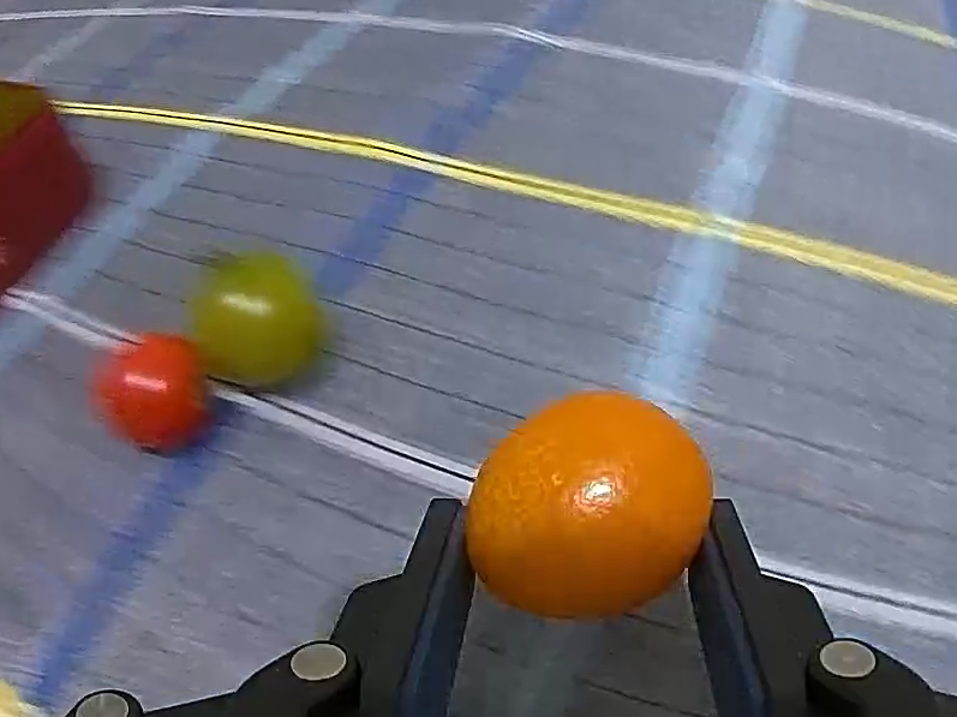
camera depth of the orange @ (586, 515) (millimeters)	99
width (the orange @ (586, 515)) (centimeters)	4
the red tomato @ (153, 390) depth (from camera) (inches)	6
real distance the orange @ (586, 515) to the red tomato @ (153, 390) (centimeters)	12
